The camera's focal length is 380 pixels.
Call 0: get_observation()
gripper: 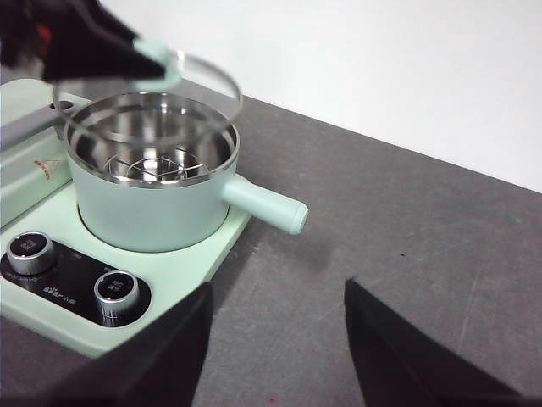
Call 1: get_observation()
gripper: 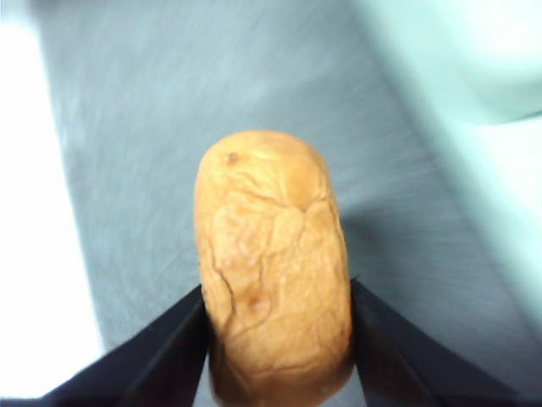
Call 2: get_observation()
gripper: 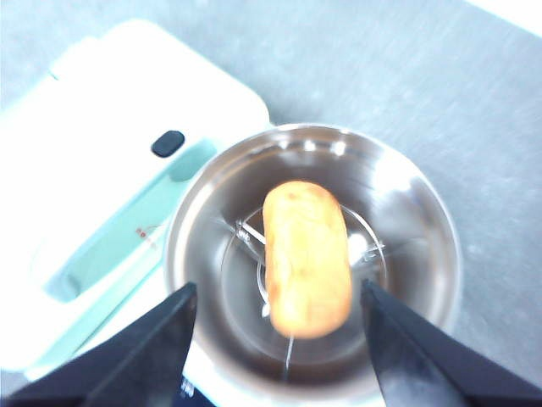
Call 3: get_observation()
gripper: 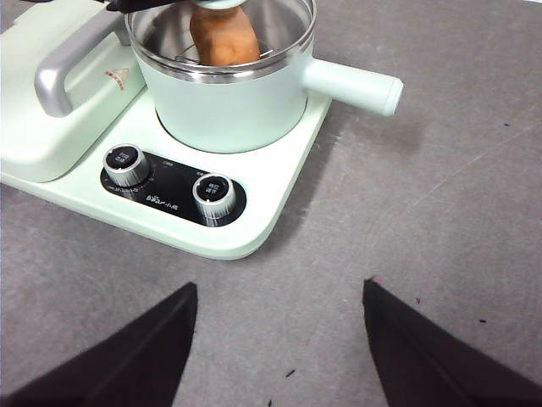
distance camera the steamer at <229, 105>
30.7 centimeters
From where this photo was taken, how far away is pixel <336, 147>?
43.1 centimeters
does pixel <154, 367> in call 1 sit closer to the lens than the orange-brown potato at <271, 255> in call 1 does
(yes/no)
yes
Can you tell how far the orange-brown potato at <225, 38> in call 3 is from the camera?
31.7 centimeters
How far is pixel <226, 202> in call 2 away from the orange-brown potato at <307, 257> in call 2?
6.4 centimeters
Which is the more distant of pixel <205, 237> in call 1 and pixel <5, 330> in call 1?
pixel <5, 330> in call 1
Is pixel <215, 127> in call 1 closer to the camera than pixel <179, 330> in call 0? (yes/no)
no
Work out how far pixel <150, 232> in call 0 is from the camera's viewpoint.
34.6 centimeters
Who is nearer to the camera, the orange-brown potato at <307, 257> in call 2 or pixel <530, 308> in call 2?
the orange-brown potato at <307, 257> in call 2
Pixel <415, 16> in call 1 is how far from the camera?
17.3 centimeters
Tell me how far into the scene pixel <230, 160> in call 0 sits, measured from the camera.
35.5 centimeters
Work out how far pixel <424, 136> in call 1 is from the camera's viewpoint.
23.0 centimeters
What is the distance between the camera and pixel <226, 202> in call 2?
23.5 centimeters
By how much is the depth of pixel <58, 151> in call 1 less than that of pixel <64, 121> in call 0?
13.7 centimeters
